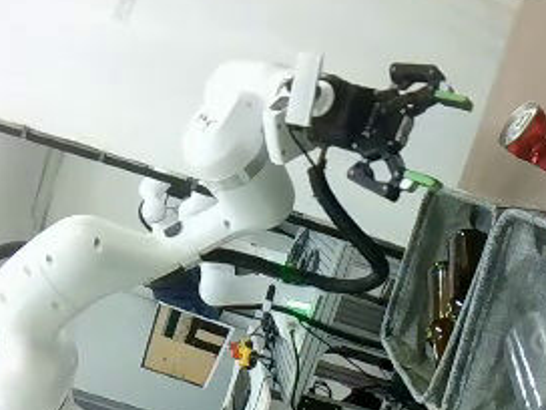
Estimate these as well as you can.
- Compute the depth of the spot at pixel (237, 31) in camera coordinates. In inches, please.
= 78.6
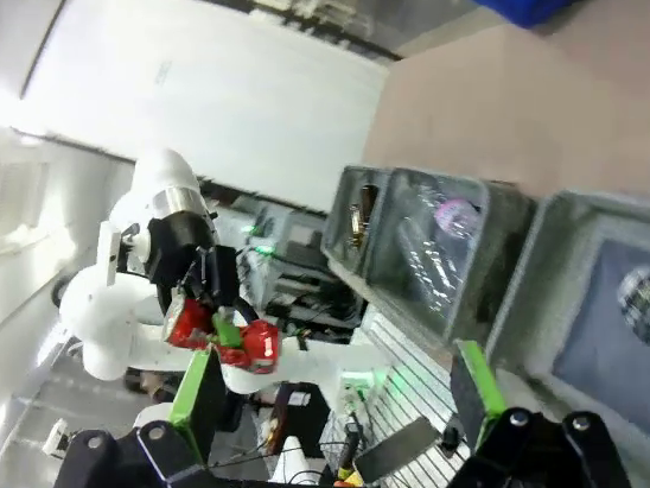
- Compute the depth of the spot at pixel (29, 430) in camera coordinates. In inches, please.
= 109.0
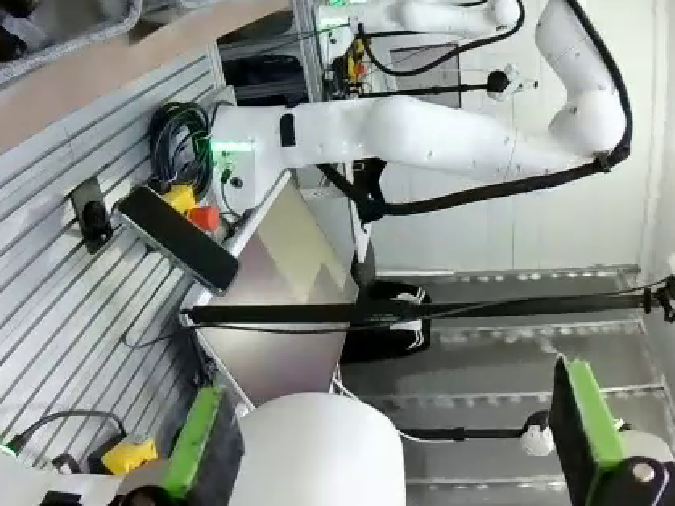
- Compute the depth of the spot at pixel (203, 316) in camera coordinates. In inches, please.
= 28.2
